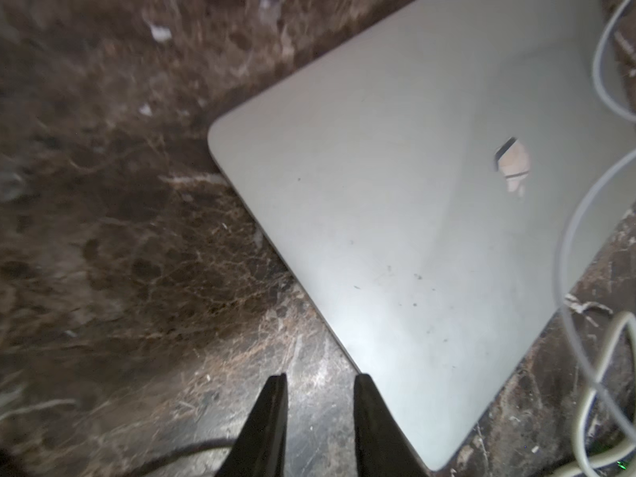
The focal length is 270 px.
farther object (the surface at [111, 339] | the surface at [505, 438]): The surface at [505, 438]
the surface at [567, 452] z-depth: 22.6 cm
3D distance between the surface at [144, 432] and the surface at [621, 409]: 39.9 cm
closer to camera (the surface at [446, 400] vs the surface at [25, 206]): The surface at [25, 206]
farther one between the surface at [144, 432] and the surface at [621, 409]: The surface at [621, 409]
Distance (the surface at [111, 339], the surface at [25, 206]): 5.6 cm
